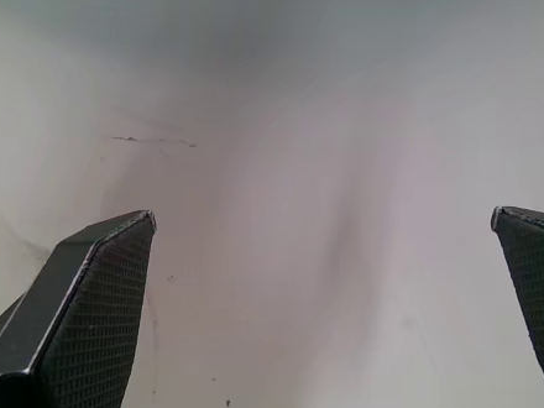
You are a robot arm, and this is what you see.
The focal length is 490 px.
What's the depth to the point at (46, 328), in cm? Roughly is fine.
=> 6 centimeters.
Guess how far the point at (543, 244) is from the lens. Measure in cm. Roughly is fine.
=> 9 centimeters.
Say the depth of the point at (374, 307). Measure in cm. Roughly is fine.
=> 16 centimeters.
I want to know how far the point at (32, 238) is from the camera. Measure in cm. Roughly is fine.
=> 15 centimeters.
